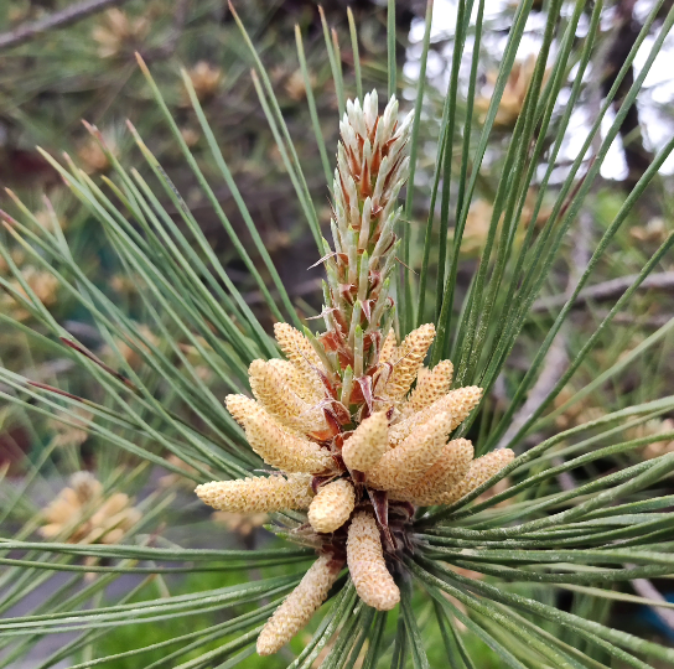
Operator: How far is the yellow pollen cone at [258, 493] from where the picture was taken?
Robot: 16.0 cm
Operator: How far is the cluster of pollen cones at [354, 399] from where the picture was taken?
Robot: 16.9 cm
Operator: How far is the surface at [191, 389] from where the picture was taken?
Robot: 19.7 cm
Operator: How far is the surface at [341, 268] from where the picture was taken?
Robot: 16.2 cm
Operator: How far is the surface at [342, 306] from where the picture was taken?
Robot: 16.4 cm
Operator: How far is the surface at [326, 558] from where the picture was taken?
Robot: 17.0 cm
